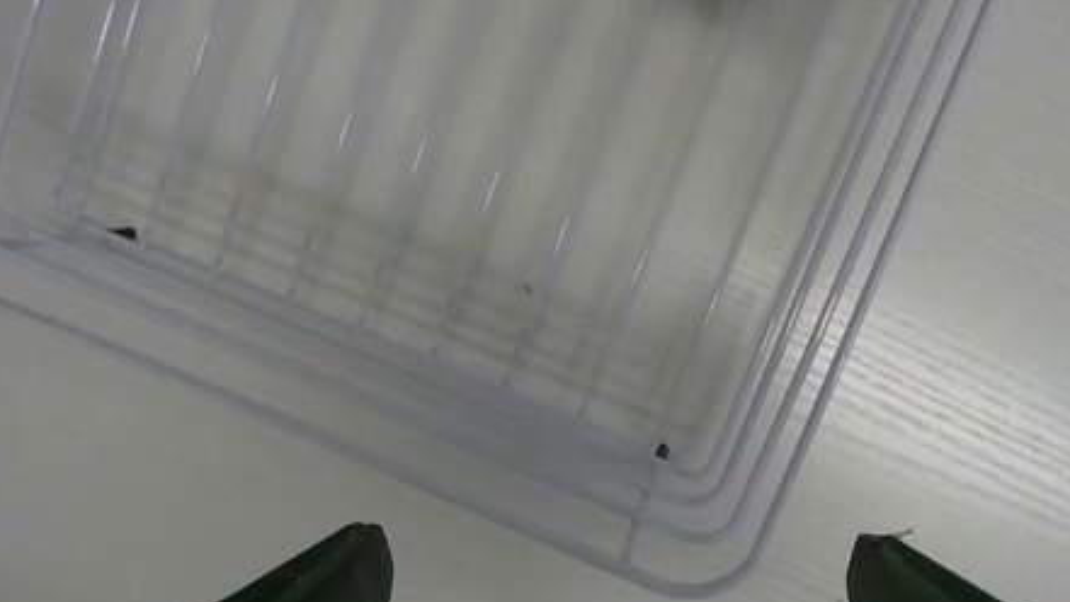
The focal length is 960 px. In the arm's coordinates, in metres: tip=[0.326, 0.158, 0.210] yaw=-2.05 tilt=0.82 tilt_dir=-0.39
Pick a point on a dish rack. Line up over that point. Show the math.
Dish rack: pixel (479, 175)
Where the gripper would land: (675, 447)
Error right in the image ≈ -0.076 m
Error up in the image ≈ 0.107 m
Image right, in the arm's axes = (cos(yaw), sin(yaw)) = (cos(-2.05), sin(-2.05)) = (-0.461, -0.887)
Image up, in the arm's axes = (-sin(yaw), cos(yaw)) = (0.887, -0.461)
Move = error right × image right + error up × image up = -0.076 × (-0.461, -0.887) + 0.107 × (0.887, -0.461) = (0.130, 0.018) m
Goal = tip + move = (0.326, 0.158) + (0.130, 0.018) = (0.456, 0.176) m
Distance to move = √(0.130² + 0.018²) = 0.131 m
Already lined up (within 0.02 m)? 0.131 ≥ 0.02, so no
